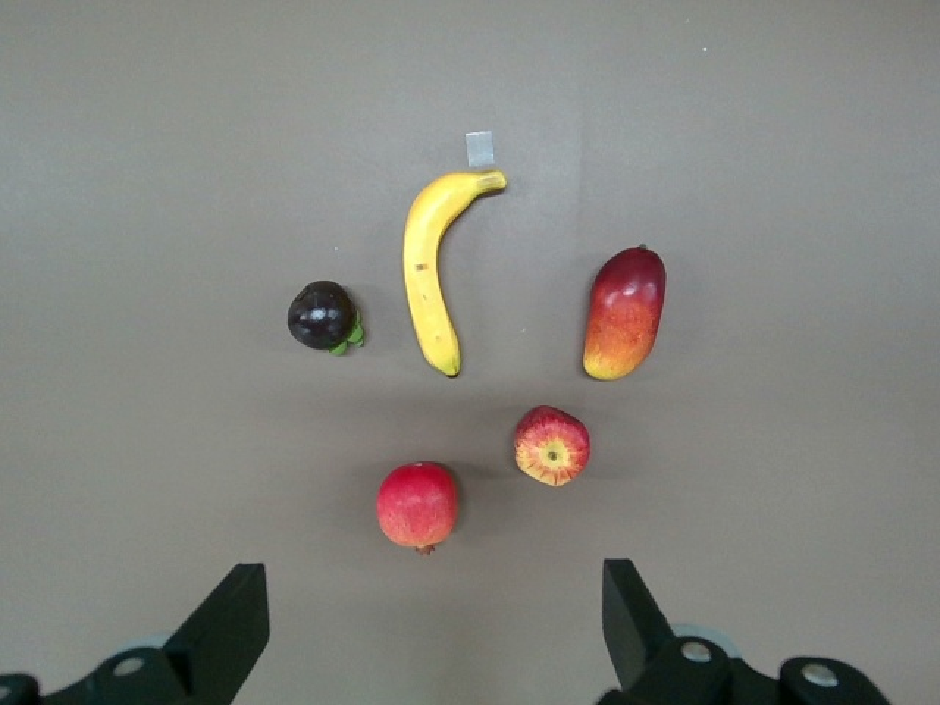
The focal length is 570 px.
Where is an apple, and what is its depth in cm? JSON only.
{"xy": [552, 441], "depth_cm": 50.8}
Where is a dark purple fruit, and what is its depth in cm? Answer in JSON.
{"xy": [320, 315], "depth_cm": 50.0}
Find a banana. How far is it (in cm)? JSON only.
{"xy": [448, 194], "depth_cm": 49.5}
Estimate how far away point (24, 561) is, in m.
0.613
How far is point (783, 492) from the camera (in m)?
0.565
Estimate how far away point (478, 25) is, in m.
0.502
